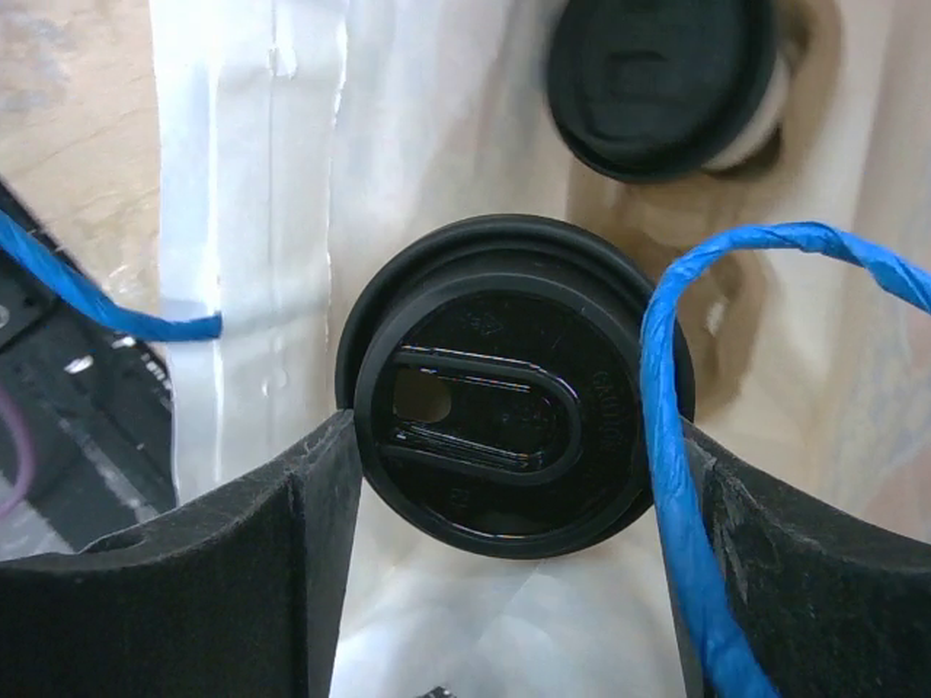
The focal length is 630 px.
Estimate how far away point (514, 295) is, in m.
0.136
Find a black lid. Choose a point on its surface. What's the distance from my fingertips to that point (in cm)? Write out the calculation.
Where the fingertips would meet: pixel (508, 424), depth ≈ 15.0 cm
Black lid: pixel (496, 316), depth ≈ 13.8 cm
Ahead = object depth - fingertip depth = 13.8 - 15.0 = -1.2 cm
Right of the fingertips ≈ -0.2 cm
Down from the fingertips ≈ -2.5 cm
Total distance = √(ahead² + right² + down²) = √((-1.2)² + (-0.2)² + (-2.5)²) = 2.8 cm
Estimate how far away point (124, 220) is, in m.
0.374
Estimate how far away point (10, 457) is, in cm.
37.2
